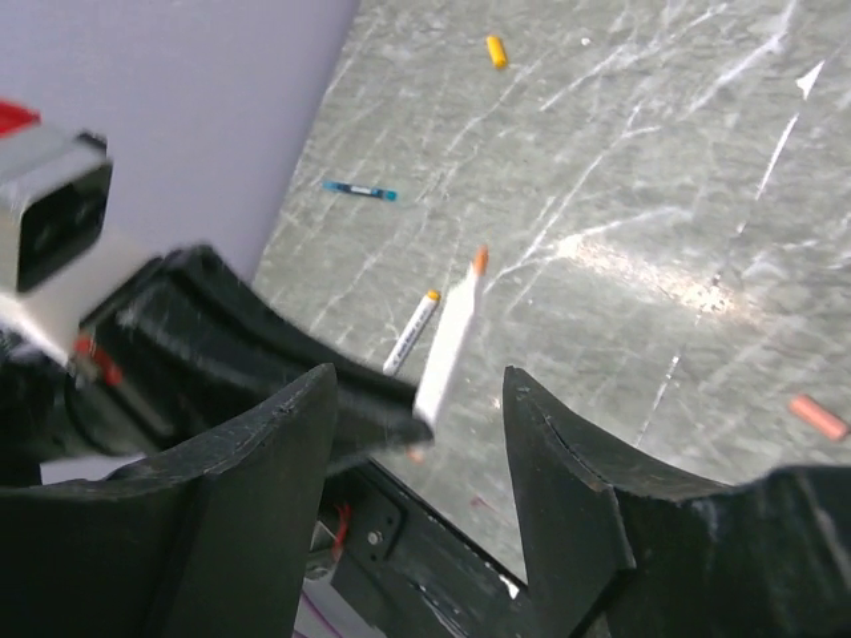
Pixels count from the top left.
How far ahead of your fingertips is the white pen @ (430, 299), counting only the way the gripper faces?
Moving straight along its axis, the tool tip reaches the level of the white pen @ (430, 299) after 25.1 cm.
